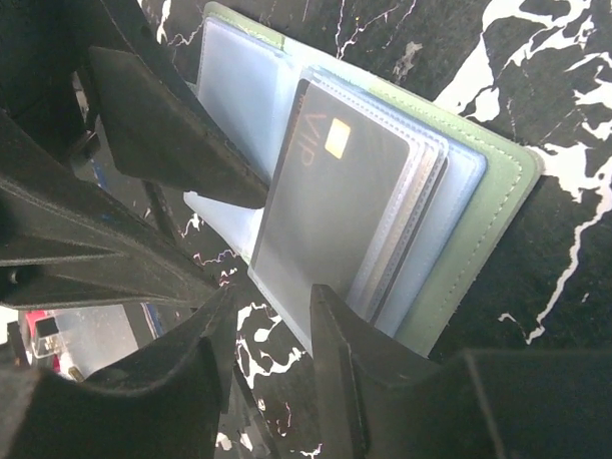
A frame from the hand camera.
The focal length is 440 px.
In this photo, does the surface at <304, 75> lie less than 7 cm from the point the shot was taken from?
no
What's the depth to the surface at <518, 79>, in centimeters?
around 11.1 cm
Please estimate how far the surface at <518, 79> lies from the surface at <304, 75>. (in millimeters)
around 69 mm
